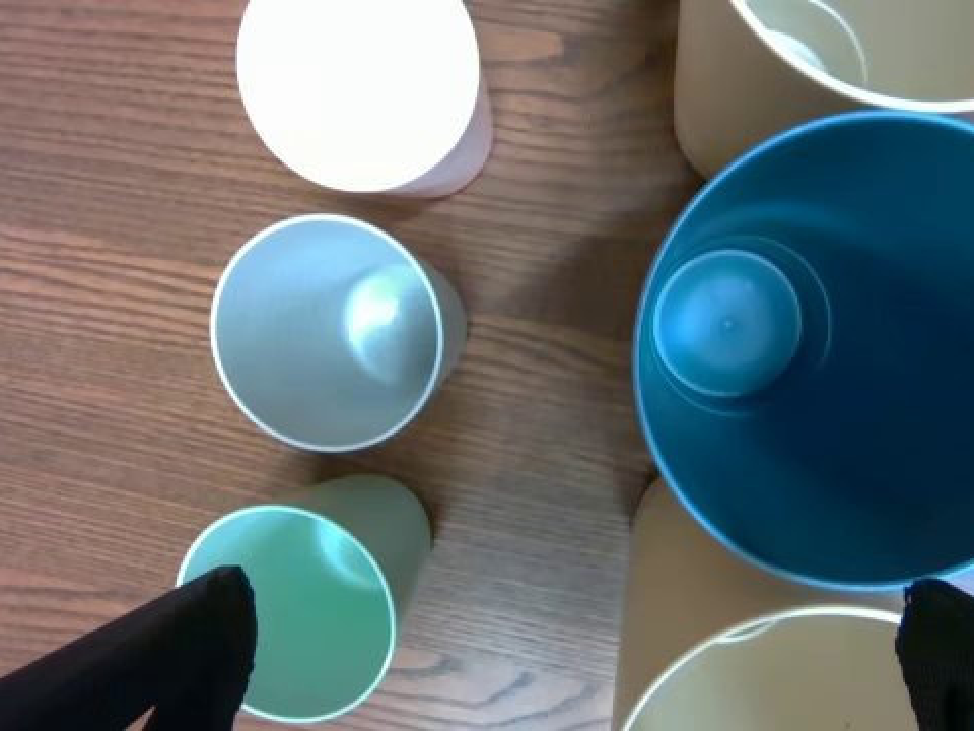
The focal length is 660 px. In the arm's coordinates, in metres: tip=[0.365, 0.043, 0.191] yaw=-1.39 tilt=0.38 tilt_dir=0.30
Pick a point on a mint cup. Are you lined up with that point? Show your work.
Mint cup: at (329, 549)
Spot straight below the gripper: (601, 409)
Gap right in the picture ≈ -0.125 m
Gap up in the picture ≈ -0.067 m
Picture right, in the arm's axes = (cos(yaw), sin(yaw)) = (cos(-1.39), sin(-1.39)) = (0.180, -0.984)
Picture up, in the arm's axes = (-sin(yaw), cos(yaw)) = (0.984, 0.180)
Move = gap right × picture right + gap up × picture up = -0.125 × (0.180, -0.984) + (-0.067) × (0.984, 0.180) = (-0.088, 0.111) m
Target = tip + move = (0.365, 0.043) + (-0.088, 0.111) = (0.277, 0.154) m
Length of the move = √((-0.088)² + 0.111²) = 0.142 m
Lined up (within 0.02 m)? 0.142 ≥ 0.02, so no
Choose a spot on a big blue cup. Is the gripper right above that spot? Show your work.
Big blue cup: at (879, 338)
Spot straight below the gripper: (601, 409)
Gap right in the picture ≈ 0.092 m
Gap up in the picture ≈ 0.035 m
Picture right, in the arm's axes = (cos(yaw), sin(yaw)) = (cos(-1.39), sin(-1.39)) = (0.180, -0.984)
Picture up, in the arm's axes = (-sin(yaw), cos(yaw)) = (0.984, 0.180)
Move = gap right × picture right + gap up × picture up = 0.092 × (0.180, -0.984) + 0.035 × (0.984, 0.180) = (0.051, -0.084) m
Target = tip + move = (0.365, 0.043) + (0.051, -0.084) = (0.416, -0.041) m
Length of the move = √(0.051² + (-0.084)²) = 0.098 m
Lined up (within 0.02 m)? 0.098 ≥ 0.02, so no
